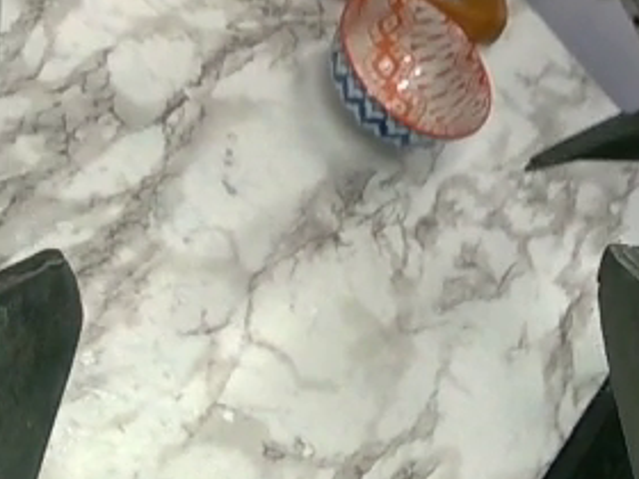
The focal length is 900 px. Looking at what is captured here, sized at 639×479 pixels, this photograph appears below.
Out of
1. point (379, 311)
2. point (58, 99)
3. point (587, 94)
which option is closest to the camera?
point (58, 99)

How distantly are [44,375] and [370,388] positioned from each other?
0.377 meters

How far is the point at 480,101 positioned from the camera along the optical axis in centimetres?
58.8

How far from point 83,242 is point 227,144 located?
4.44 inches

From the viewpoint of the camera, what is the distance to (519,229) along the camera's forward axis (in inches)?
24.73

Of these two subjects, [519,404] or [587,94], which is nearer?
[519,404]

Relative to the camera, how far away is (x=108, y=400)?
16.82 inches

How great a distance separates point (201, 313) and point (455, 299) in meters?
0.175

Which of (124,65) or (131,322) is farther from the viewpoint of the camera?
(124,65)

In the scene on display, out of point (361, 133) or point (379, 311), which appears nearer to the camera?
point (379, 311)

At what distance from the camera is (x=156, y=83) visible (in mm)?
524

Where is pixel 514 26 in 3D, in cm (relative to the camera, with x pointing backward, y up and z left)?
(-74.7, 18.3, -16.8)

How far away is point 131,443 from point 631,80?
1.800ft

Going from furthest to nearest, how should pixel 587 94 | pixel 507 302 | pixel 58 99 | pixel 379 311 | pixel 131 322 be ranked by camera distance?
pixel 587 94
pixel 507 302
pixel 379 311
pixel 58 99
pixel 131 322

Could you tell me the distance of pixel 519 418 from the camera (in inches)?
21.63

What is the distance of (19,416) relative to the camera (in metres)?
0.129

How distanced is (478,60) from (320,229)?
16.9 centimetres

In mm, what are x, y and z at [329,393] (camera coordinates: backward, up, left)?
(-489, -81, -6)

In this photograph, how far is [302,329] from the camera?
19.60 inches

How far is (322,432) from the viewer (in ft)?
1.564

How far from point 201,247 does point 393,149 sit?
17.0 cm

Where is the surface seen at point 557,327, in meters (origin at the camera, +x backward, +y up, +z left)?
(-0.603, -0.059, -0.162)

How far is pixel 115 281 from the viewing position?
17.91 inches
